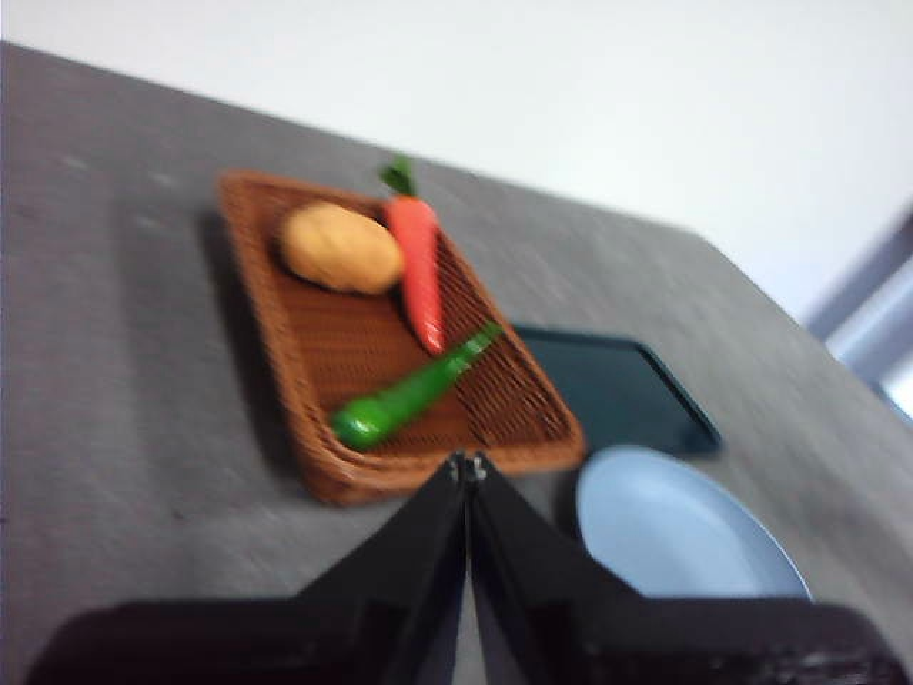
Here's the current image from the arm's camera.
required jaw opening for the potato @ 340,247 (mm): 60
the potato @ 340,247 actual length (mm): 96
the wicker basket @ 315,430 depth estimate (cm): 32.1
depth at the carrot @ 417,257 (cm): 51.4
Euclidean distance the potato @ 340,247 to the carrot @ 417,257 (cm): 6.7
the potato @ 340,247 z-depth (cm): 47.3
